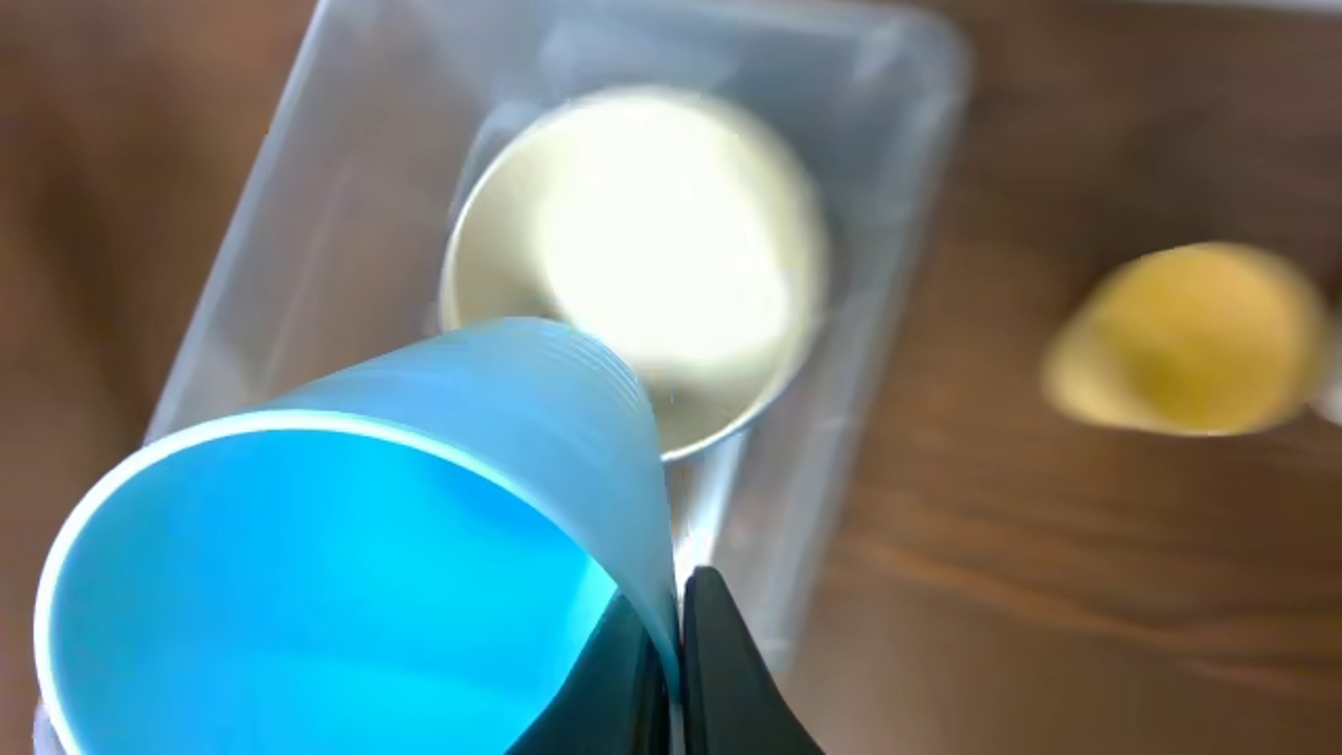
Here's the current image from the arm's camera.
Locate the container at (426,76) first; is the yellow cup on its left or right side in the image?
Right
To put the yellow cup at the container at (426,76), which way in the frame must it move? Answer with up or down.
Up
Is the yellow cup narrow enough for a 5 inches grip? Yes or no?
Yes
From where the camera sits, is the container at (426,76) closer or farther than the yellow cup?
Farther
